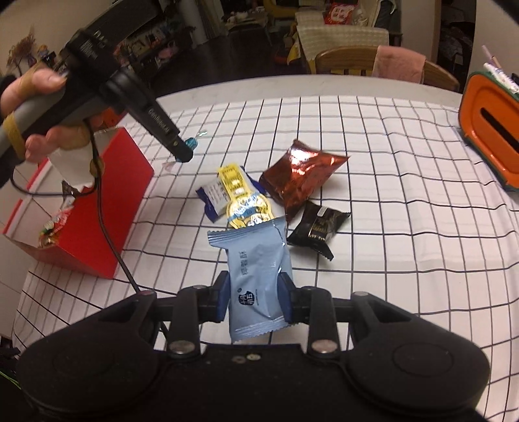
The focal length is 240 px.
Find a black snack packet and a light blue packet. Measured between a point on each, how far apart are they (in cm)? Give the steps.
Black snack packet: pixel (319, 223), depth ≈ 24.7 cm
Light blue packet: pixel (258, 254), depth ≈ 14.7 cm
Offset in the image plane ≈ 6.8 cm
Depth offset = 24.7 − 14.7 = 10.0 cm
Total distance = √(offset in the image plane² + depth offset²) = √(6.8² + 10.0²) = 12.1 cm
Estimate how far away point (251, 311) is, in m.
0.133
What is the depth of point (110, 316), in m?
0.068
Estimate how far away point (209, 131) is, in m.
0.430
